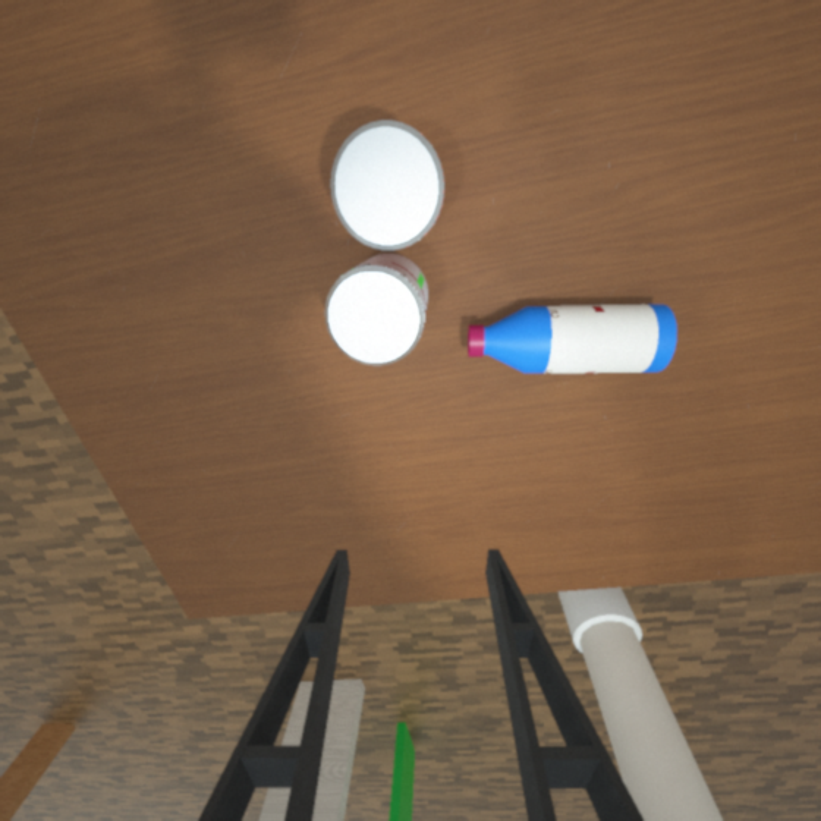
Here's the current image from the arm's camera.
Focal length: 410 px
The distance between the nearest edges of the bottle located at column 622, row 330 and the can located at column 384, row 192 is 3.4 inches.
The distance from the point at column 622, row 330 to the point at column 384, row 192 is 8.7 inches.
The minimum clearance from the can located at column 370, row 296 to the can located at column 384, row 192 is 0.4 inches.
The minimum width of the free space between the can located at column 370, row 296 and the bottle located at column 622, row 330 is 1.7 inches.
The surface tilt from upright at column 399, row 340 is 90 deg.
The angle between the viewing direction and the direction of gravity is 26 deg.
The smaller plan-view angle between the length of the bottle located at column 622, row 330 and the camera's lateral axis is 2 deg.
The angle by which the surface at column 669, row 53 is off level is 0 deg.
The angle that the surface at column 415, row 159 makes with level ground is 0 deg.
